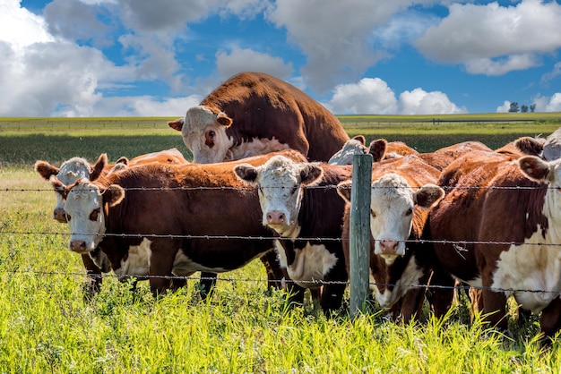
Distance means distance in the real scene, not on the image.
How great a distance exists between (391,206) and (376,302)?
1.06 m

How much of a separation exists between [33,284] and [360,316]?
339cm

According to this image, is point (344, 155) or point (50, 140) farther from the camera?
point (50, 140)

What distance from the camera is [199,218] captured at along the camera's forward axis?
280 inches

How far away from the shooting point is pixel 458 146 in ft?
30.5

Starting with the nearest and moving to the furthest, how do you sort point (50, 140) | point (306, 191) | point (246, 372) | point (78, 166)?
point (246, 372), point (306, 191), point (78, 166), point (50, 140)

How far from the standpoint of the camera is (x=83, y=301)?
6.03m

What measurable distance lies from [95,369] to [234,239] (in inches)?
129

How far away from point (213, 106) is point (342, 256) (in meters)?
5.28

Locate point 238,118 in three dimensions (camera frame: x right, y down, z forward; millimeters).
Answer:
(-756, -1243, 10977)

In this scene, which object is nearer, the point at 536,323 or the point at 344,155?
the point at 536,323

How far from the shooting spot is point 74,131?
67.9 metres

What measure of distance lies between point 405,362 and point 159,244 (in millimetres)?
3589

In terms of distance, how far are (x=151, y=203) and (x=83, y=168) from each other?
6.51 ft

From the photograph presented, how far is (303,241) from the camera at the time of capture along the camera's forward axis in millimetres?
6633

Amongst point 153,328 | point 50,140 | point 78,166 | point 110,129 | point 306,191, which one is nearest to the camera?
point 153,328

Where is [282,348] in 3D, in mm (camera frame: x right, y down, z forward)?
(16, 1148, 4297)

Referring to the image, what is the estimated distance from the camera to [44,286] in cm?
616

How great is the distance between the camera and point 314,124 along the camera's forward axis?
1163 centimetres

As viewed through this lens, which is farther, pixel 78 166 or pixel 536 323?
pixel 78 166

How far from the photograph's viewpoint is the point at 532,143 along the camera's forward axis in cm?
679

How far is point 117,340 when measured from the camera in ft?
14.5

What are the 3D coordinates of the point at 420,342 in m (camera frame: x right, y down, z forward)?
(1.02, 1.13, 4.39)
